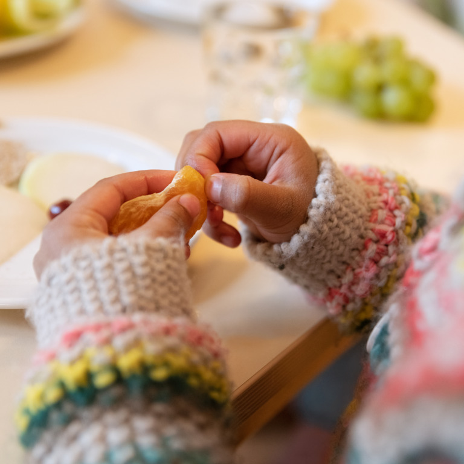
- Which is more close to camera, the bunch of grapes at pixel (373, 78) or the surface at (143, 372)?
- The surface at (143, 372), it seems.
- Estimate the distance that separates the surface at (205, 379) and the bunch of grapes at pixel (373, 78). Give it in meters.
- Looks like 0.374 meters.
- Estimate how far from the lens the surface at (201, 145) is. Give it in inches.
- Around 16.5 inches.
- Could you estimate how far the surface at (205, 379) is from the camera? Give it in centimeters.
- It's roughly 34.1 centimeters from the lens.
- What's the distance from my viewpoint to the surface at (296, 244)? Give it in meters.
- That's 0.414 meters.
